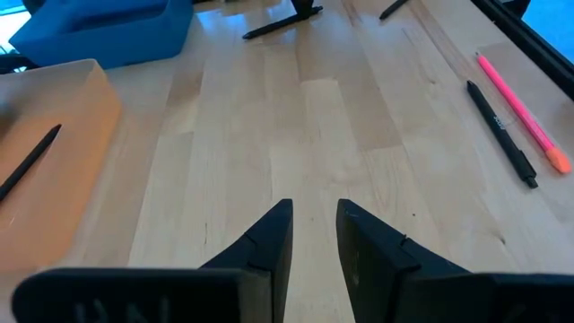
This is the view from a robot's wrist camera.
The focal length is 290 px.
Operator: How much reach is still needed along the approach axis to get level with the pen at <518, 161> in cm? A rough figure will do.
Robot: About 16 cm
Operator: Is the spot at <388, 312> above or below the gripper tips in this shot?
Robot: Below
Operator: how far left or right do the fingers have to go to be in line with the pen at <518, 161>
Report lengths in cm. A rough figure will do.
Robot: Right by 20 cm
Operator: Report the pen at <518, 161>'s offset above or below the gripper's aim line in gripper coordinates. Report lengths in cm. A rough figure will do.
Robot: Down by 3 cm
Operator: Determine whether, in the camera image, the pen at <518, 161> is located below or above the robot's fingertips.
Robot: Above
